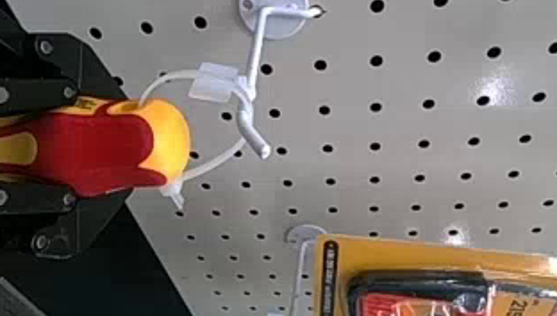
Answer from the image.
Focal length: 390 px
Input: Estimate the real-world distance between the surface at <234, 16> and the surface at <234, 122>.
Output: 65 millimetres
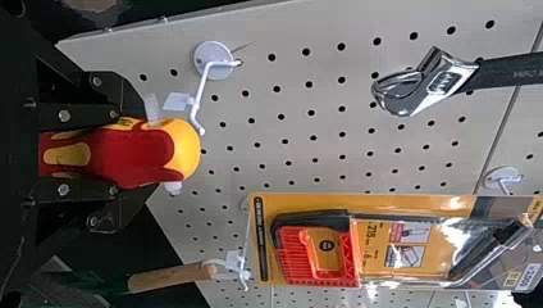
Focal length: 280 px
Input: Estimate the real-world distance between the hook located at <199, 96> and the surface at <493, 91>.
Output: 260 millimetres
